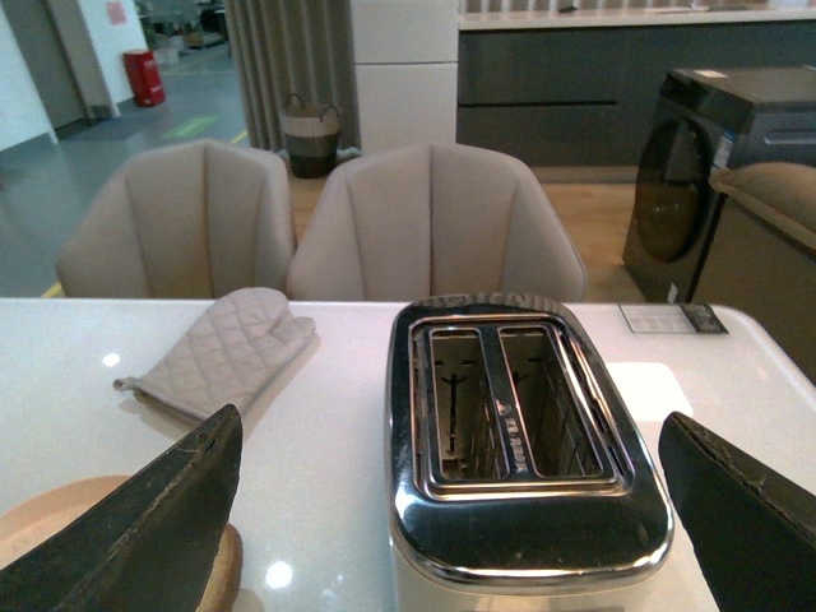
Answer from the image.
(1) State the gripper-frame displacement from the fingertips to the toaster seen at (x=517, y=435).
[a] left 5.6 centimeters, down 14.6 centimeters, forward 15.0 centimeters
[b] right 5.6 centimeters, up 14.6 centimeters, forward 15.0 centimeters
[c] right 5.6 centimeters, down 14.6 centimeters, forward 15.0 centimeters
[d] left 5.6 centimeters, up 14.6 centimeters, forward 15.0 centimeters
Solution: [c] right 5.6 centimeters, down 14.6 centimeters, forward 15.0 centimeters
